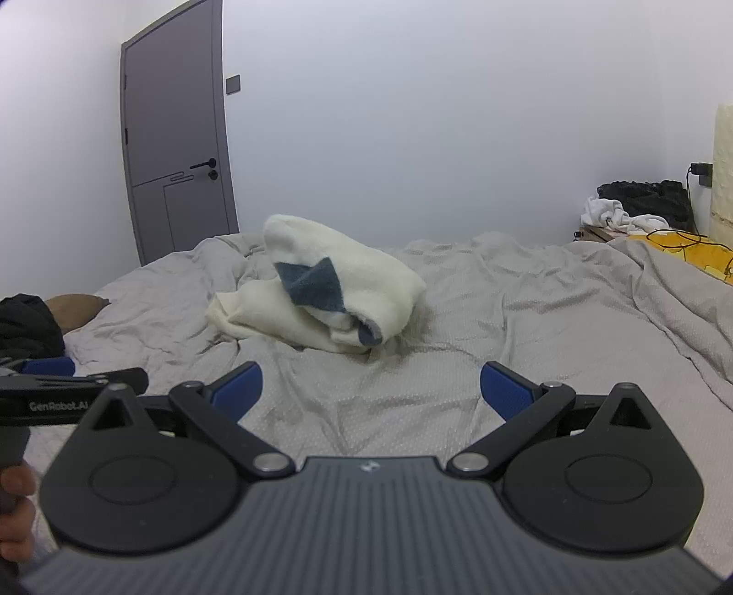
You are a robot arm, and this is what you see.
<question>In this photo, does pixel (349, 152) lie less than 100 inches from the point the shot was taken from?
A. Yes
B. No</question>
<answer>A.</answer>
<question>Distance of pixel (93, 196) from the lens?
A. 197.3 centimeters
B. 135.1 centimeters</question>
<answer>B.</answer>
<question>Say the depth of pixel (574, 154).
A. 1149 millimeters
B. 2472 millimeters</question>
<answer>A.</answer>
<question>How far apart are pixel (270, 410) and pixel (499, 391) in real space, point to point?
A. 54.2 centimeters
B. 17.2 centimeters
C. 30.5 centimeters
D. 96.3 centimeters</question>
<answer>C.</answer>
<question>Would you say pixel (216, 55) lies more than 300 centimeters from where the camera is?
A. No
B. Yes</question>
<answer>A.</answer>
